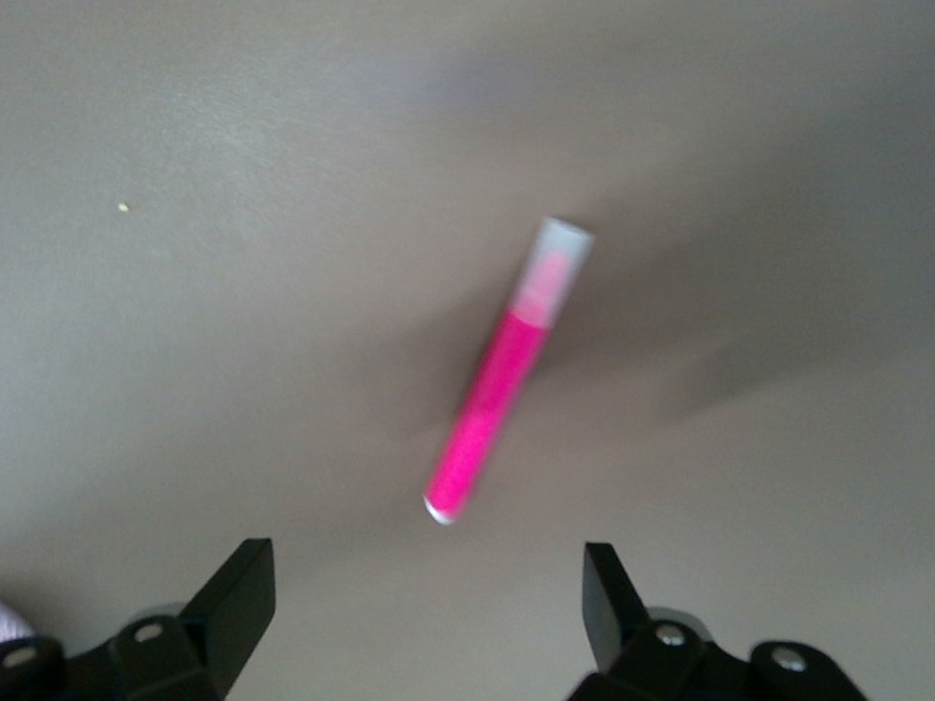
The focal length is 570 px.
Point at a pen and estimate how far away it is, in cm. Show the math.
Position in the image: (507, 373)
Opposite edges: (481, 362), (521, 380)
Span in the image = √((521 − 481)² + (380 − 362)²) = 44 px
Actual span ≈ 1.7 cm
Depth = focal length × actual span ÷ span in the image = 570 × 1.7 ÷ 44 = 22.0 cm
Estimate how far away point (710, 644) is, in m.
0.107
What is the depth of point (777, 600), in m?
0.256
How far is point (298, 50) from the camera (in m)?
0.172
